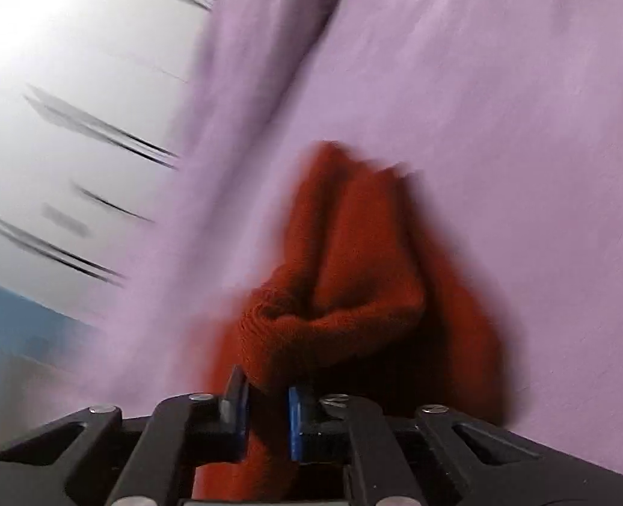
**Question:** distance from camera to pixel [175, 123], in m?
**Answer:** roughly 2.027 metres

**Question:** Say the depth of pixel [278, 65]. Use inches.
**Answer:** roughly 26.0 inches

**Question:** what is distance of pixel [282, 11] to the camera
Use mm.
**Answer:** roughly 643 millimetres

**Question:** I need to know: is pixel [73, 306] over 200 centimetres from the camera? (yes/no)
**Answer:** yes

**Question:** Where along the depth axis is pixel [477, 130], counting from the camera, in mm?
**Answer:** roughly 218 millimetres

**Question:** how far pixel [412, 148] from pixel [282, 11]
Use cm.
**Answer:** roughly 49.9 centimetres

